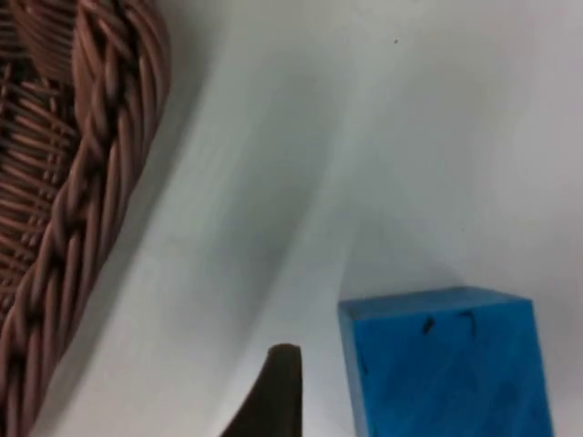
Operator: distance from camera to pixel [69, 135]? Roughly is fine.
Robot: 0.19m or so.
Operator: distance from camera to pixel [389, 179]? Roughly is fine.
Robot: 0.20m or so.
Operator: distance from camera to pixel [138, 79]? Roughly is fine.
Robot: 0.14m or so.
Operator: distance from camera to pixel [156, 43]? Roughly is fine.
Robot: 0.14m or so.
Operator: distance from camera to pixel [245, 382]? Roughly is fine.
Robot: 0.20m or so.
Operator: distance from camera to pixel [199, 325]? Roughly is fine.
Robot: 0.20m or so.
